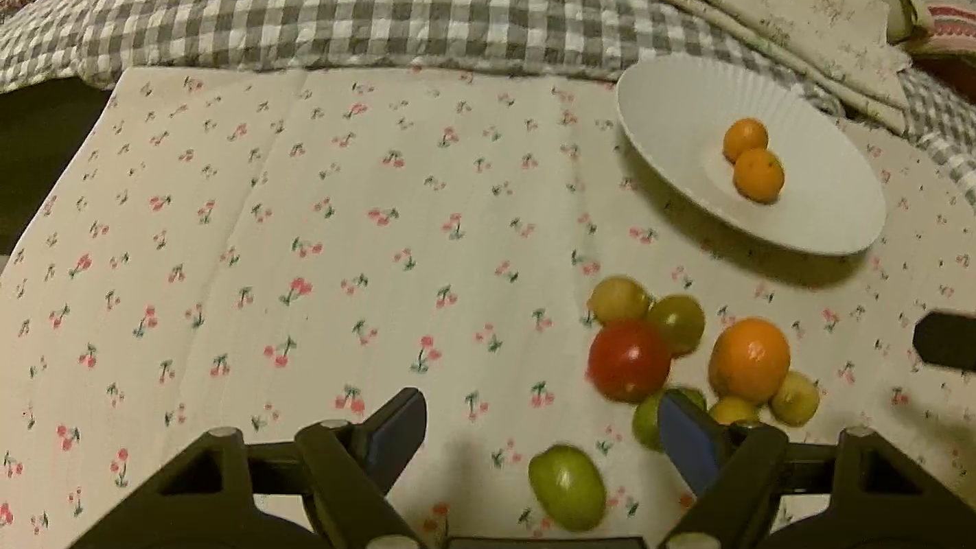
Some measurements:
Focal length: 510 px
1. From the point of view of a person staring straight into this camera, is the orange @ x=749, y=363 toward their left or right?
left
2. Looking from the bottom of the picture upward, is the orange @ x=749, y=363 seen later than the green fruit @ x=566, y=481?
yes
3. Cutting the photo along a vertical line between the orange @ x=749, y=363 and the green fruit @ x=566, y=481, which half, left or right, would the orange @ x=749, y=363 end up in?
right
